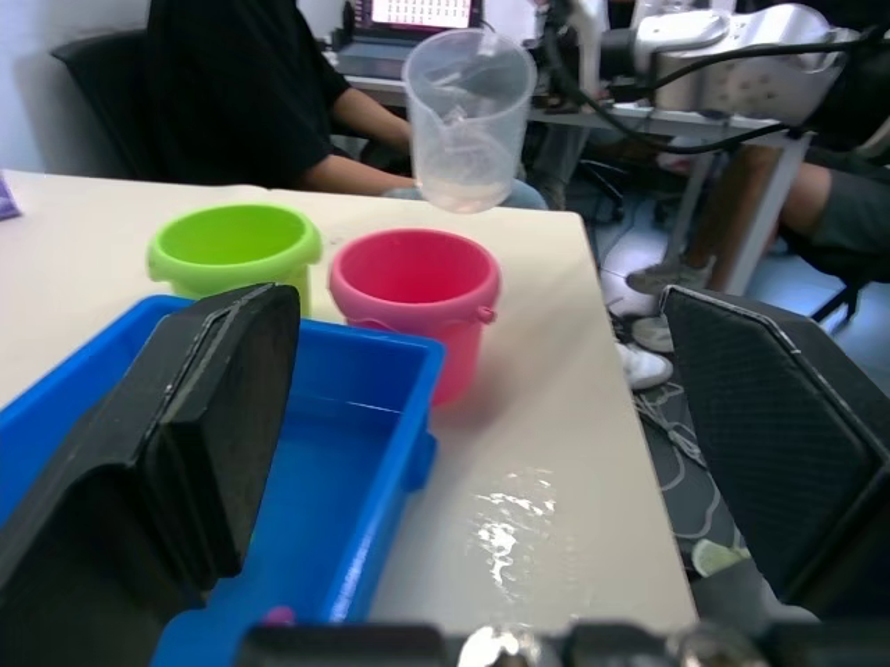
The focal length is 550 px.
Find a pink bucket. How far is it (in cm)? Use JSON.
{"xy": [427, 284], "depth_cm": 41.2}
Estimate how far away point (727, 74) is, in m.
0.357
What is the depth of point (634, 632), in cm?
4.7
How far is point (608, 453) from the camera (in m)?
0.354
